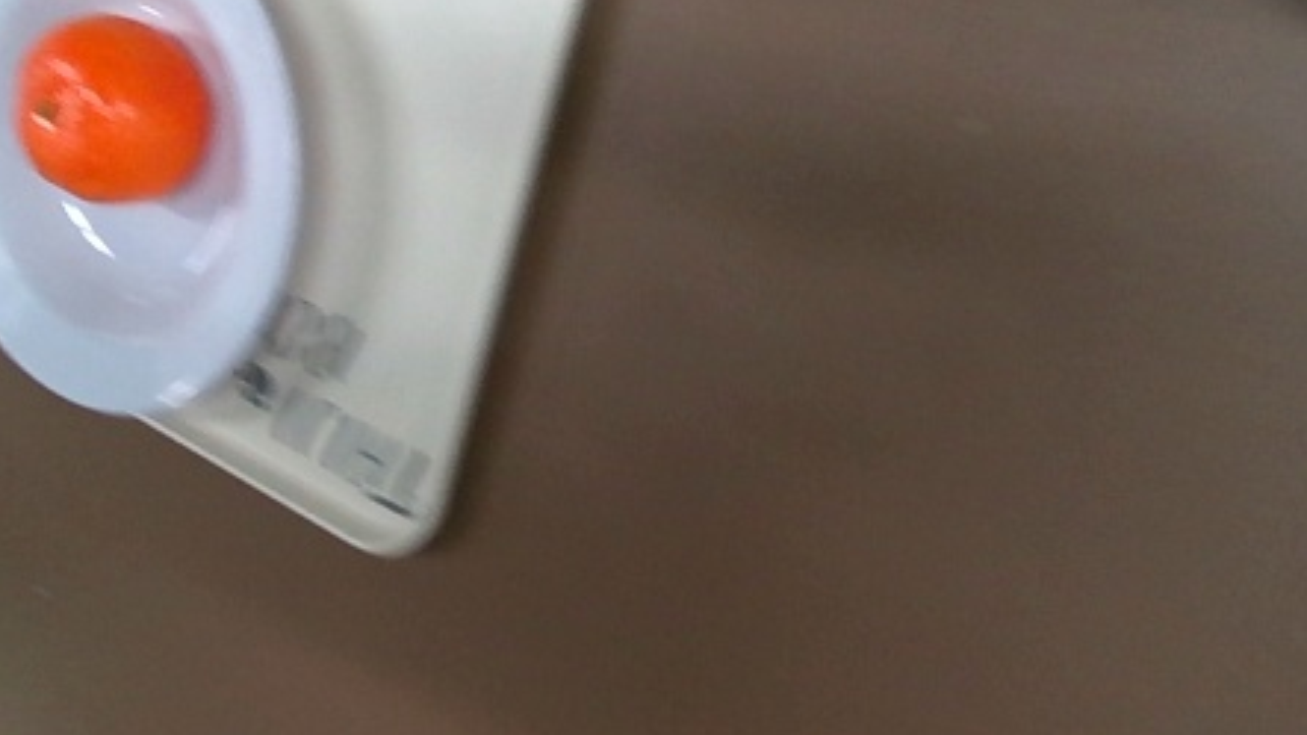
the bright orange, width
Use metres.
~0.071 m
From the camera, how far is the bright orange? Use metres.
~0.430 m
